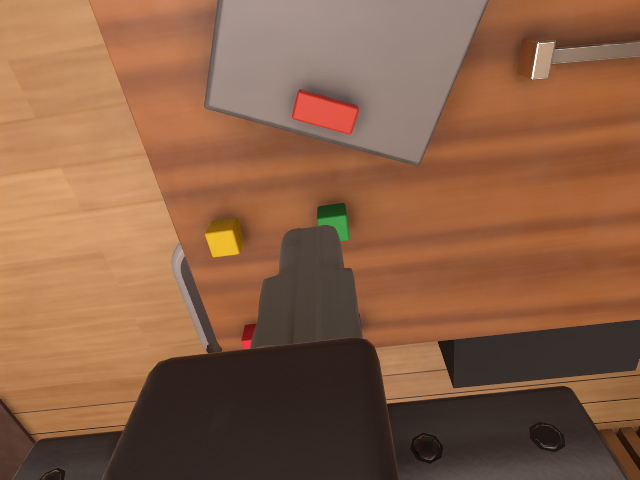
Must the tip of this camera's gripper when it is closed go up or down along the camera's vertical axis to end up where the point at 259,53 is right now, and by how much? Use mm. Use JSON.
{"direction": "up", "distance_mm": 122}

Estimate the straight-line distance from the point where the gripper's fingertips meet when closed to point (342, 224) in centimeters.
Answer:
20.3

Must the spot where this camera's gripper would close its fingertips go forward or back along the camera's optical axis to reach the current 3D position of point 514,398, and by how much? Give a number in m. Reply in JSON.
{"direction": "back", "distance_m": 0.090}

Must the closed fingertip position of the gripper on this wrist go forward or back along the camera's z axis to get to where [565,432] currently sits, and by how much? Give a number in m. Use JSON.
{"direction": "back", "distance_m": 0.096}

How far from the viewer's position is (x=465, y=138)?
1.136ft

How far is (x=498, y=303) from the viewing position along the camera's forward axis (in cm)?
43.7

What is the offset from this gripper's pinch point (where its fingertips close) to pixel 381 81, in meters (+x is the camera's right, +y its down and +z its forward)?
(0.041, -0.108, 0.106)

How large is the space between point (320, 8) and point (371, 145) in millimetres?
90

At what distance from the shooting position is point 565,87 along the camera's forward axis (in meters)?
0.325

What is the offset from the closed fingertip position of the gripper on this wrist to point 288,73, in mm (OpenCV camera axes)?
(-18, -112, 103)

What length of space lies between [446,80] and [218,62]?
0.473 ft

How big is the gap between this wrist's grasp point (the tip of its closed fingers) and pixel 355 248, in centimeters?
24.6

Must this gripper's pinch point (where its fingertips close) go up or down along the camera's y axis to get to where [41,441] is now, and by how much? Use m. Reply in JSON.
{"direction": "down", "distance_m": 0.030}

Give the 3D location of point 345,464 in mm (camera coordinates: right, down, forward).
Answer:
(2, 22, 40)

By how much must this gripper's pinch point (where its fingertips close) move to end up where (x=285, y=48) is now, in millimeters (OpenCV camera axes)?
(-19, -124, 96)

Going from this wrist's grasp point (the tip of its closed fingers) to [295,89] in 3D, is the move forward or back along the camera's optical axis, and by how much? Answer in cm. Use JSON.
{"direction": "forward", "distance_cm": 10.8}

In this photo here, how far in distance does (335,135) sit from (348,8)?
0.248 ft

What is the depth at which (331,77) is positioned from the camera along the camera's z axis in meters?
0.263

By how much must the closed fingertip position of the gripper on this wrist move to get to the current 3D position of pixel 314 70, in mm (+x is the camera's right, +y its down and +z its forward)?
(-2, -114, 102)

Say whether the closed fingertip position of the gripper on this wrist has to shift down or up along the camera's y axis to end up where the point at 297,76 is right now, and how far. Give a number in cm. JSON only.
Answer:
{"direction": "up", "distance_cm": 11.1}
